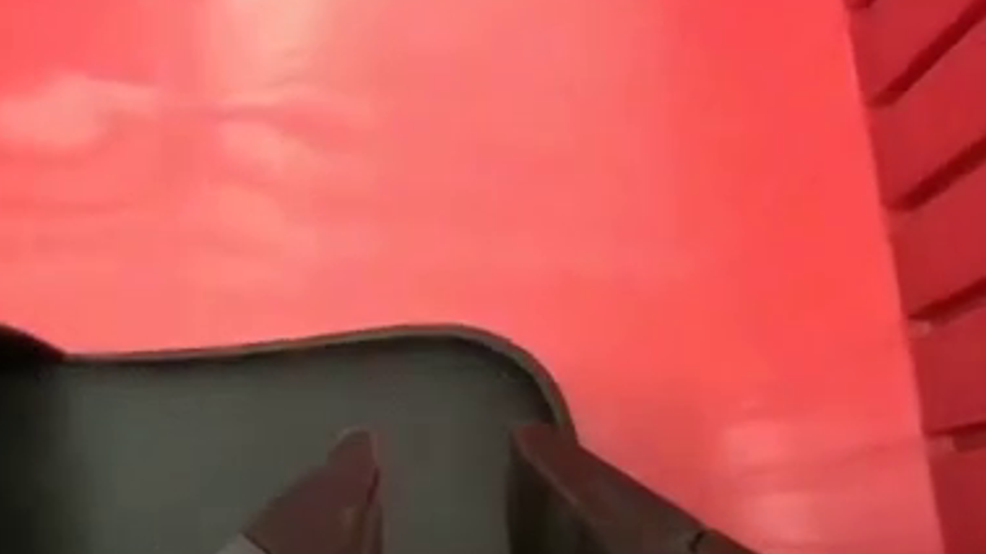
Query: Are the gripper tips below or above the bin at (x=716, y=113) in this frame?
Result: below
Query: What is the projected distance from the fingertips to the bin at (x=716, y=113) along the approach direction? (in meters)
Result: 0.163 meters
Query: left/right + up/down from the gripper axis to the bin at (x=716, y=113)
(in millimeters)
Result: 93 millimeters right, 27 millimeters up
